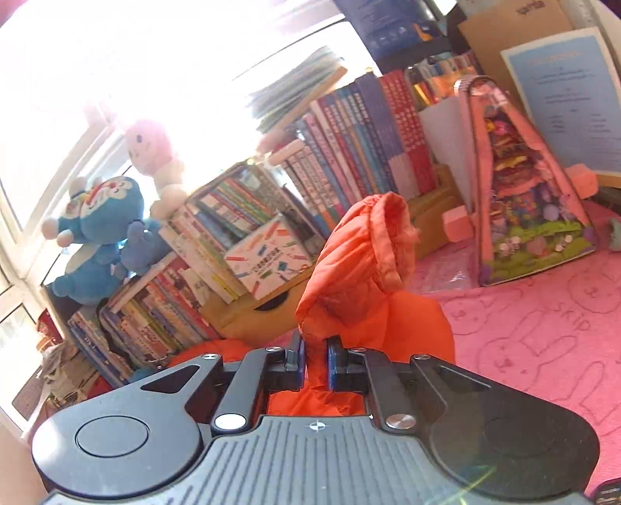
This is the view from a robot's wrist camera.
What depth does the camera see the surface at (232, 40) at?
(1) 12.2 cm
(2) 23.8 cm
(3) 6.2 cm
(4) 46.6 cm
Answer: (4)
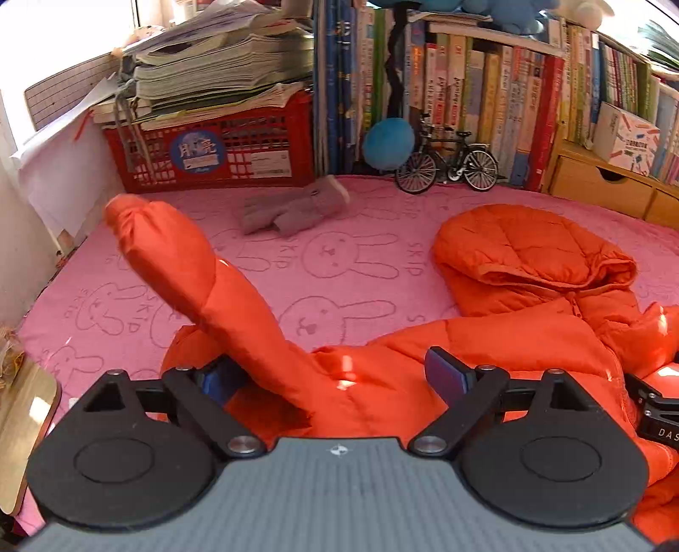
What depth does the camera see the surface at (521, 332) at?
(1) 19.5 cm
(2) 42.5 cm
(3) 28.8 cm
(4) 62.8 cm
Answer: (1)
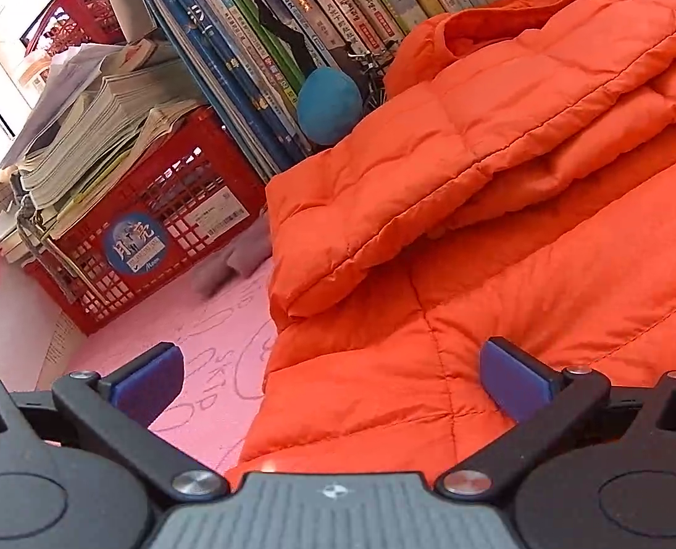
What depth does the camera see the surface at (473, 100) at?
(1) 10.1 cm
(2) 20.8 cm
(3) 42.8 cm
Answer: (2)
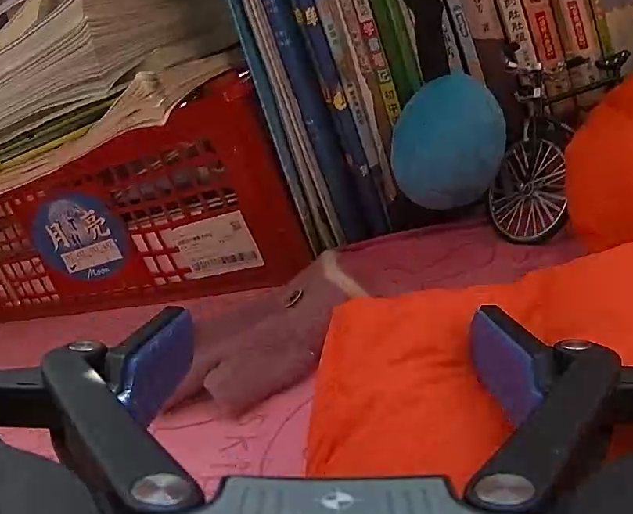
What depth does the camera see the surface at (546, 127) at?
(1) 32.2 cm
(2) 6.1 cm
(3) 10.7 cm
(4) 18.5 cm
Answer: (1)
